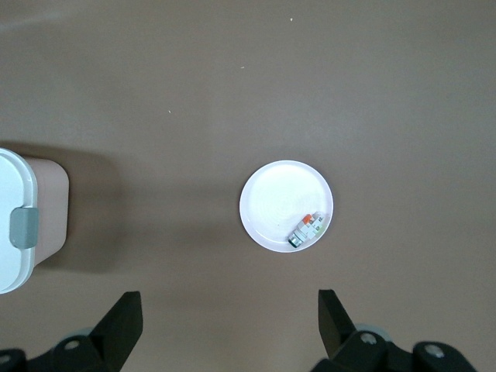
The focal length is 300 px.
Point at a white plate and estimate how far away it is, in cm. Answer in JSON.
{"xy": [287, 190], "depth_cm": 60.4}
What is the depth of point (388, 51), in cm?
57.3
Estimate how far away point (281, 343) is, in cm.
64.4
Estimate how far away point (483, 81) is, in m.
0.575
